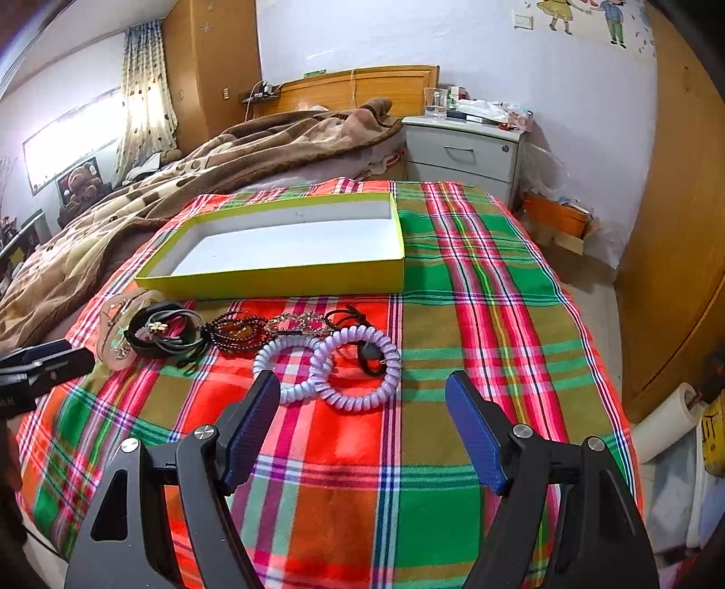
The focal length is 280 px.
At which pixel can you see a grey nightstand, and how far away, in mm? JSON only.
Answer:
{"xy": [465, 152], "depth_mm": 764}

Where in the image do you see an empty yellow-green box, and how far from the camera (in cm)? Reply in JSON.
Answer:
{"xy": [277, 279], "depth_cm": 22.2}

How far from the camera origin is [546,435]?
0.425 ft

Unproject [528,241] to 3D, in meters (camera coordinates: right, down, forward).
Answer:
(0.202, -0.075, 0.287)

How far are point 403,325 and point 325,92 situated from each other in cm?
168.0

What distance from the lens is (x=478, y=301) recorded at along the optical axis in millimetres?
218

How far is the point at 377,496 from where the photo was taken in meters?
0.12

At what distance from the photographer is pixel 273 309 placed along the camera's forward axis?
0.22 metres

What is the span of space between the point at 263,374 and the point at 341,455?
68 millimetres

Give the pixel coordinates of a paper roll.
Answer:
(666, 422)

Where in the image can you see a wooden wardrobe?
(680, 227)

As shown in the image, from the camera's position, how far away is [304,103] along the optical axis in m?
1.42

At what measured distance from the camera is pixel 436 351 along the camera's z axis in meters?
0.19

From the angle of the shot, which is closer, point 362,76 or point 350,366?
point 350,366

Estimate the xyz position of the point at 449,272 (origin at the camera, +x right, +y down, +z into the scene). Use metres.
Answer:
(0.081, -0.029, 0.246)

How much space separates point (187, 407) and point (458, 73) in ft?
4.96

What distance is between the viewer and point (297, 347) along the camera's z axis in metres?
0.20

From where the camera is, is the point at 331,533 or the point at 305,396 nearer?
the point at 331,533

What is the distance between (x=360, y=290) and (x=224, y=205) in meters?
0.34

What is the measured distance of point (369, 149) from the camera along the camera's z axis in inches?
31.05

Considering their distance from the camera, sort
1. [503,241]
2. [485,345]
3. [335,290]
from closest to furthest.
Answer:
1. [485,345]
2. [335,290]
3. [503,241]
